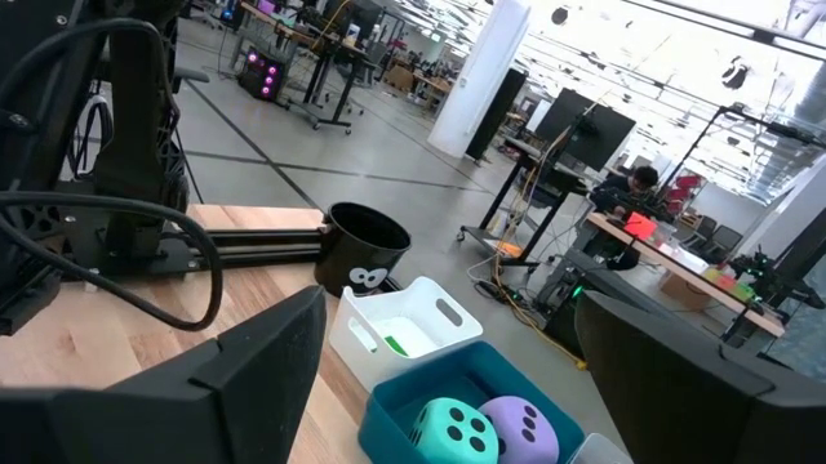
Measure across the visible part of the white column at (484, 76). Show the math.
True size ≈ 54.6 cm
Edges: (463, 65), (500, 84)
Apparent size = √((500 − 463)² + (84 − 65)²) = 42 px
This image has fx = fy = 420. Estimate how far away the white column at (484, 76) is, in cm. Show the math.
Depth = focal length × true size / apparent size = 420 × 54.6 / 42 = 546.0 cm
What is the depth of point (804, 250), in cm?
430.9
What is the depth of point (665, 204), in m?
3.298
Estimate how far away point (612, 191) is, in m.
3.362
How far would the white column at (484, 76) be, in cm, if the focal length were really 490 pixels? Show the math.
Depth = focal length × true size / apparent size = 490 × 54.6 / 42 = 637.0 cm
